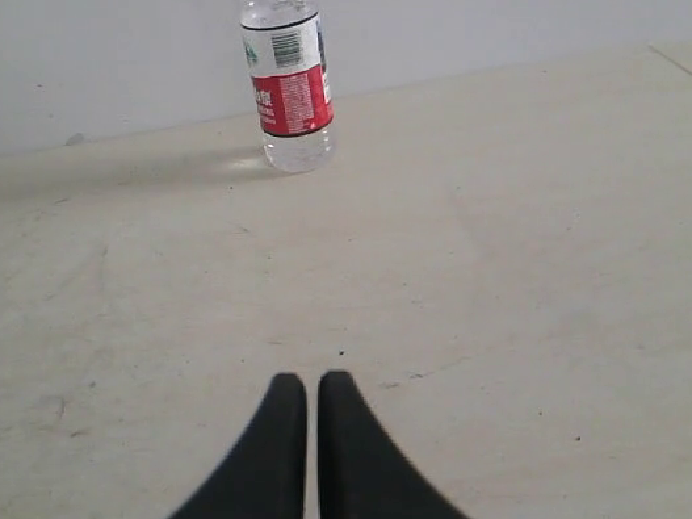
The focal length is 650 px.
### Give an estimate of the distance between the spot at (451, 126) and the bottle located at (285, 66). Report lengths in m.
0.172 m

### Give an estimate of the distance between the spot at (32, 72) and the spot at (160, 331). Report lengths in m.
0.364 m

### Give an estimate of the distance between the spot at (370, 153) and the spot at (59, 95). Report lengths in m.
0.326 m

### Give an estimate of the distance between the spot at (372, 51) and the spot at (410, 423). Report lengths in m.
0.435 m

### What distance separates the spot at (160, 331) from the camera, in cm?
41.5 cm

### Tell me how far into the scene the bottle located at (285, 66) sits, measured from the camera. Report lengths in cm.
50.4 cm

